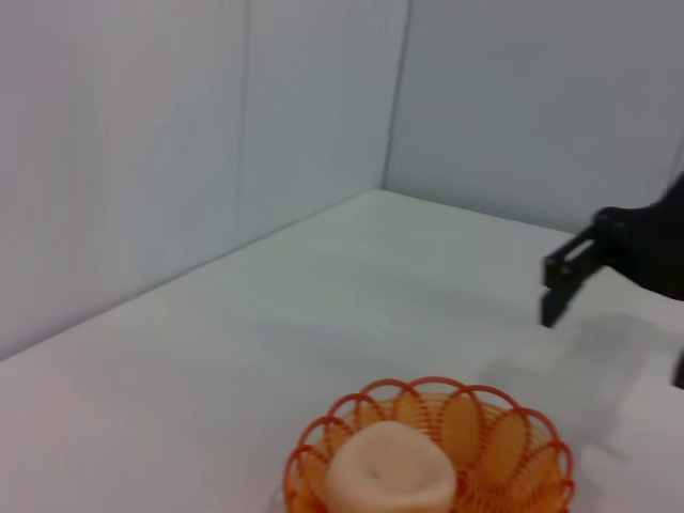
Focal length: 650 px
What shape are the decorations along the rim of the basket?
They are rounded loops, like petals.
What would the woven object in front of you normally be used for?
It is normally used for holding or serving food such as bread or fruit.
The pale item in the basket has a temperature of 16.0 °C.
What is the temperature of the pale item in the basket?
The pale item's temperature is 16.0 °C.
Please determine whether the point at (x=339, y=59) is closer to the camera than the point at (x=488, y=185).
yep
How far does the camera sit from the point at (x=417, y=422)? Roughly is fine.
40 centimeters
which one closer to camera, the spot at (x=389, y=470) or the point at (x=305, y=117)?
the spot at (x=389, y=470)
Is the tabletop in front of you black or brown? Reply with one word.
White
